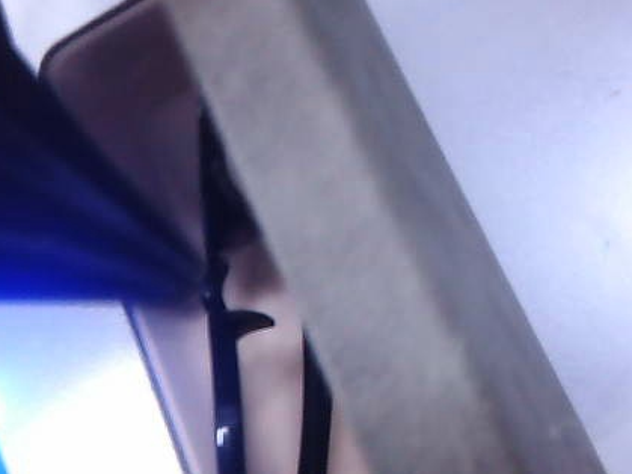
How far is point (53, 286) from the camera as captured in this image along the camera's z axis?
0.139 meters

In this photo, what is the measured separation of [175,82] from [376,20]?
5.6 centimetres

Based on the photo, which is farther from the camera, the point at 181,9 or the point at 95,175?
the point at 95,175

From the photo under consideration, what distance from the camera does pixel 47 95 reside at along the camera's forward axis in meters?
0.137

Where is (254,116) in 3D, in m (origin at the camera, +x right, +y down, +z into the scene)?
(-0.007, -0.014, 0.081)

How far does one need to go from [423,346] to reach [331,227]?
1.7cm

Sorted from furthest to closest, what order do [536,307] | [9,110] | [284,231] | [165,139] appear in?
[165,139], [536,307], [9,110], [284,231]

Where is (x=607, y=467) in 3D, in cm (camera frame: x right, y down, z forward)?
(5.9, 4.7, 13.9)

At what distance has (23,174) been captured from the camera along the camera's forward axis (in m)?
0.125

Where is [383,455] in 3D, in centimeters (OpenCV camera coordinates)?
(0.7, 2.4, 7.3)

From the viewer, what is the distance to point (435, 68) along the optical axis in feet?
0.540

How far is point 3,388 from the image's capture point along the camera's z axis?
7.64 inches

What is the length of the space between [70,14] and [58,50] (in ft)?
0.046

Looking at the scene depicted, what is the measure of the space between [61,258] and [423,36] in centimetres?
9.7

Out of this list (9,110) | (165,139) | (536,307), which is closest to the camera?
(9,110)

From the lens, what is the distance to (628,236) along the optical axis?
14.5 cm

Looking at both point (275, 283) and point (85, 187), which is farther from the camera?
point (275, 283)

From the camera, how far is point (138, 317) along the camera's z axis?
0.183m

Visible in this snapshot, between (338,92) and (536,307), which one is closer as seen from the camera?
(338,92)

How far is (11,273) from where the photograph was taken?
135mm

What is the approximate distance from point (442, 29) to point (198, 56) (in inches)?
3.82

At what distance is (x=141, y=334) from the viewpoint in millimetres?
182
